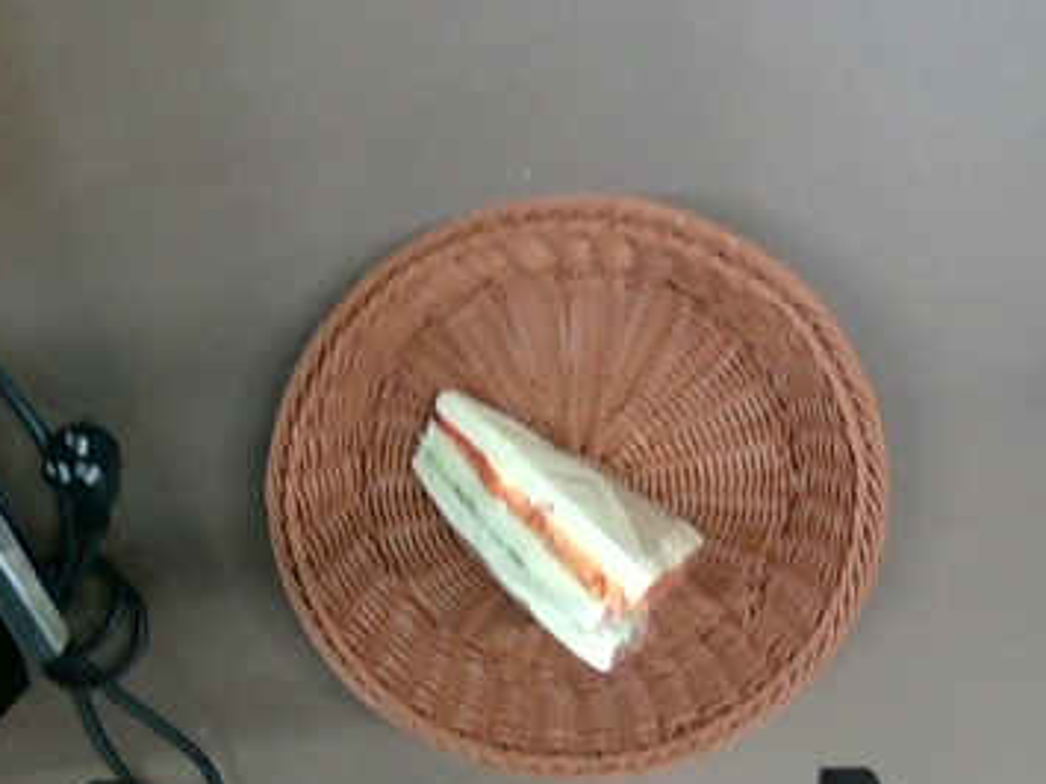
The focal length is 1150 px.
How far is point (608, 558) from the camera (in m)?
0.486
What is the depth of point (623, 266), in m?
0.548
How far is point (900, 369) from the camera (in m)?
0.589
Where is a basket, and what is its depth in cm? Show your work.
Location: (614, 322)
Opposite edges: (269, 487), (885, 487)
Size in the image = 885 − 269 = 616 px
Real size ≈ 29.0 cm
Distance from the camera = focal length × real size ÷ size in the image = 1150 × 29.0 ÷ 616 = 54.1 cm
